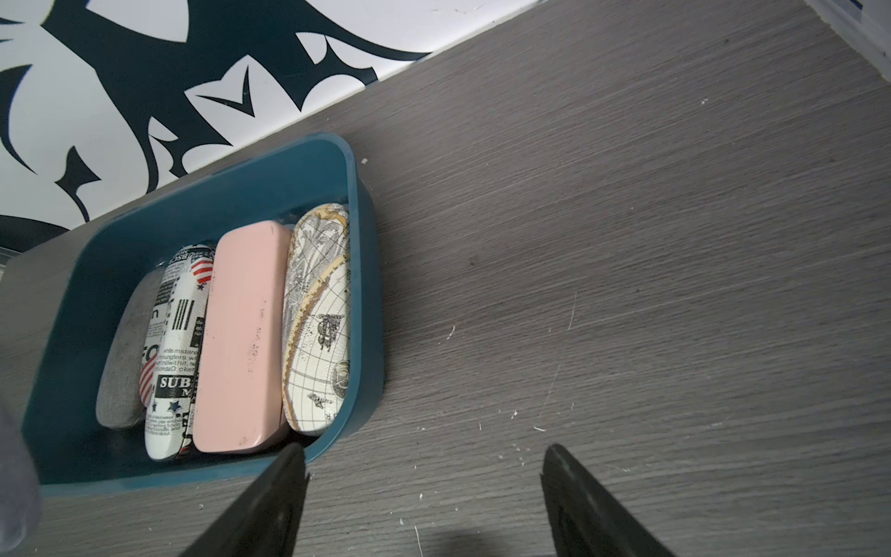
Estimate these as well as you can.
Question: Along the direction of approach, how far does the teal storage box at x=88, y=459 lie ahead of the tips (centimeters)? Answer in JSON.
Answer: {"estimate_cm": 12.9}

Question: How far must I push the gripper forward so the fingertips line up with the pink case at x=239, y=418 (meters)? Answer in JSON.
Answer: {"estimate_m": 0.090}

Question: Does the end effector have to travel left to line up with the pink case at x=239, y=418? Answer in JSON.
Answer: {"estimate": true}

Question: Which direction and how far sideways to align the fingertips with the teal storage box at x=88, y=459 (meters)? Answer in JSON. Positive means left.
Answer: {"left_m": 0.326}

